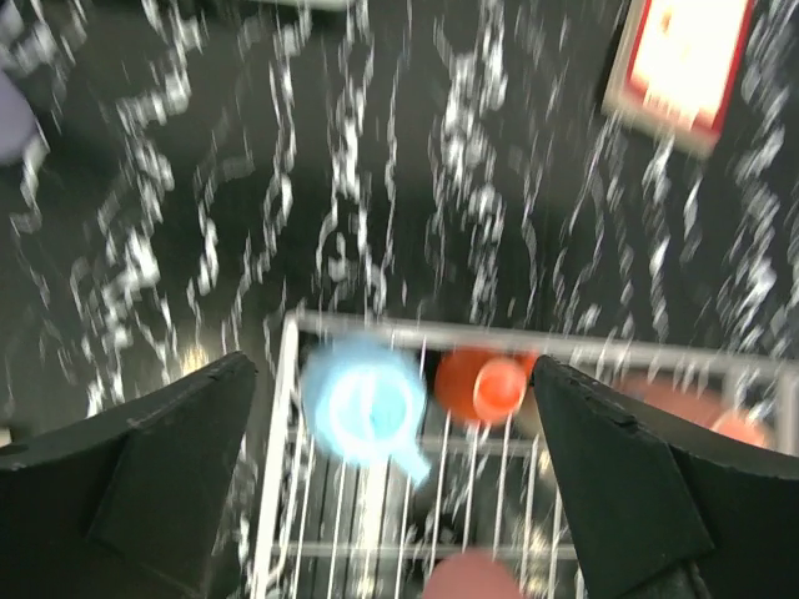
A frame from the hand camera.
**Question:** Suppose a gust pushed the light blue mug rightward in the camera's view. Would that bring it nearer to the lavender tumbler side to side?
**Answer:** no

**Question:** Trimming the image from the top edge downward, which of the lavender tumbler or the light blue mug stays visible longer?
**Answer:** the light blue mug

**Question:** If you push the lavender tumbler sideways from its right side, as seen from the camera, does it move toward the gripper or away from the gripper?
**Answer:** away from the gripper

